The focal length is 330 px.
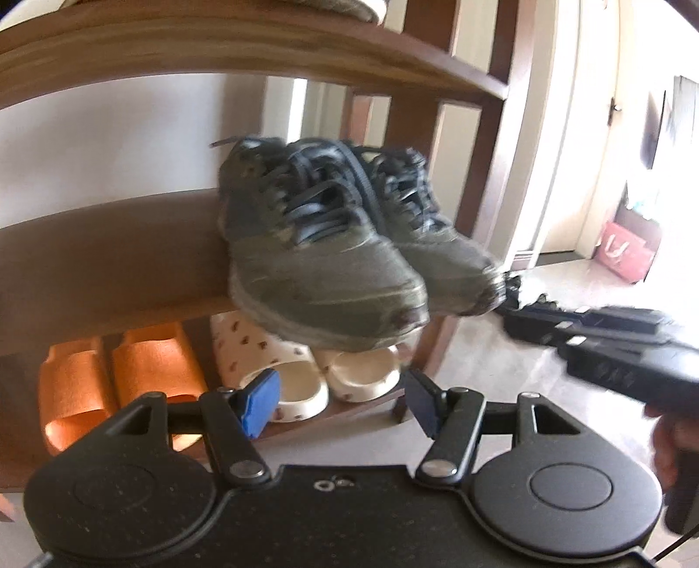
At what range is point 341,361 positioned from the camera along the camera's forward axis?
38.2 centimetres

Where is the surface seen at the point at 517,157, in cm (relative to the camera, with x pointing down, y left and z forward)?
(-48.1, -56.4, 90.3)

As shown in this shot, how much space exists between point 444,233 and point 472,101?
0.573ft

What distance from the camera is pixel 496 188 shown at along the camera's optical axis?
0.993 feet

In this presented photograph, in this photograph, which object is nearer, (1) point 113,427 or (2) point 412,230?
(1) point 113,427

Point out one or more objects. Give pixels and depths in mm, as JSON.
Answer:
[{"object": "pink bag", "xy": [625, 254], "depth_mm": 1334}]

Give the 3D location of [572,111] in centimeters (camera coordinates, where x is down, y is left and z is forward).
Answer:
(-69.8, -82.5, 82.9)

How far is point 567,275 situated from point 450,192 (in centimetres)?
68.8

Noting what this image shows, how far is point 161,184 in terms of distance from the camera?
435 millimetres

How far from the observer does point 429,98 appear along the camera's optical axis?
0.336m

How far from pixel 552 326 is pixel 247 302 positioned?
0.163m

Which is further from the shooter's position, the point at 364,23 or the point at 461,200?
the point at 461,200

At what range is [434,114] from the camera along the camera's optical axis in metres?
0.343

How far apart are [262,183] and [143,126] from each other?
0.361 meters

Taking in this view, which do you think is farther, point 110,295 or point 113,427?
point 110,295

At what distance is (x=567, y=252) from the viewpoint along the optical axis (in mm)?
1495

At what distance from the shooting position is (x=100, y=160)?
0.356 m

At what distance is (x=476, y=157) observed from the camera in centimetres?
29.0
